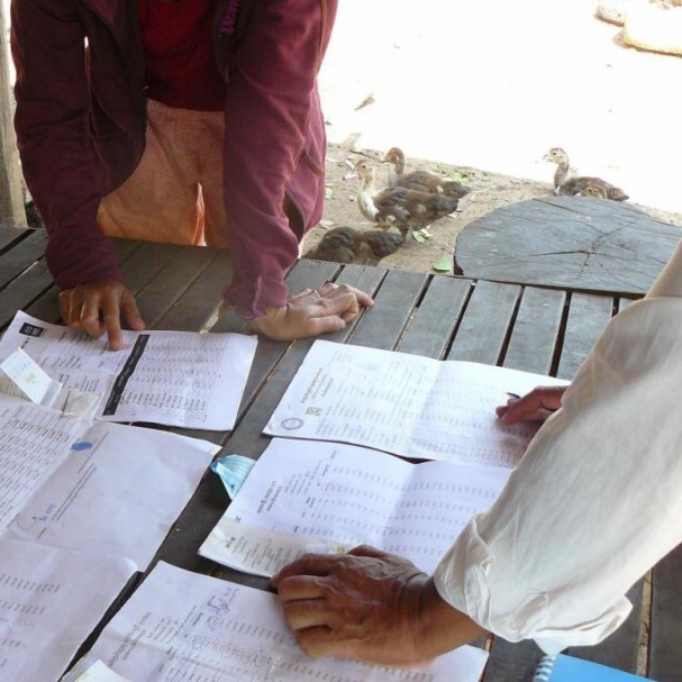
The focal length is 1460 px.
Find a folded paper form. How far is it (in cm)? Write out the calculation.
Position in the image: (347, 506)
Endpoints: (219, 521), (500, 490)
Apparent span = √((500 − 219)² + (521 − 490)²) = 283 px
Physical span ≈ 23.7 cm
Distance from the camera = focal length × physical span ÷ apparent span = 1460 × 23.7 ÷ 283 = 122.3 cm
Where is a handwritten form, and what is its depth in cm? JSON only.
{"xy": [264, 667], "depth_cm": 107.7}
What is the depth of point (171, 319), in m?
1.58
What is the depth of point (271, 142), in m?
1.54
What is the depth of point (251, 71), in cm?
152.1
